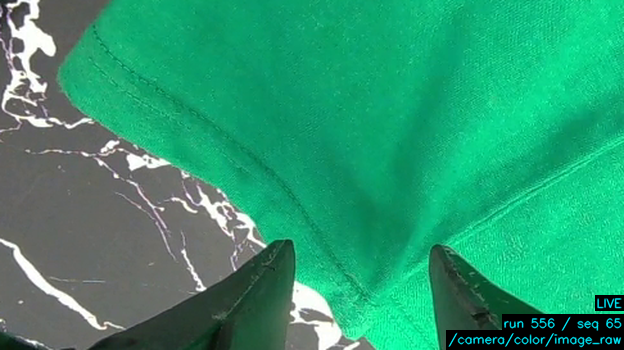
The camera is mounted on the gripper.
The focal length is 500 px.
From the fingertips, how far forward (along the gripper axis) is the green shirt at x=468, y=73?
36mm
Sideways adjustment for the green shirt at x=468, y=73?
right by 30mm
